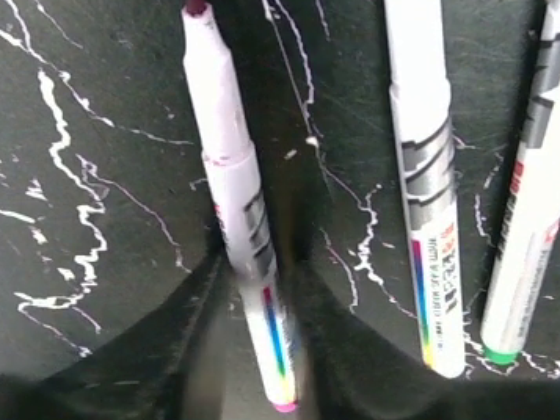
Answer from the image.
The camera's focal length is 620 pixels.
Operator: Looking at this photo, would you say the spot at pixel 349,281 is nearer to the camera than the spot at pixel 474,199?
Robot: Nope
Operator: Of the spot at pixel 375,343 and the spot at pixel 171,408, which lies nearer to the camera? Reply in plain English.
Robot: The spot at pixel 171,408 is nearer.
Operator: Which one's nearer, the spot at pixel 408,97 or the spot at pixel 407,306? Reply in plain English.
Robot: The spot at pixel 408,97 is closer.
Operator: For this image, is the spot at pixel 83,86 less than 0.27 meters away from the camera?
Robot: Yep
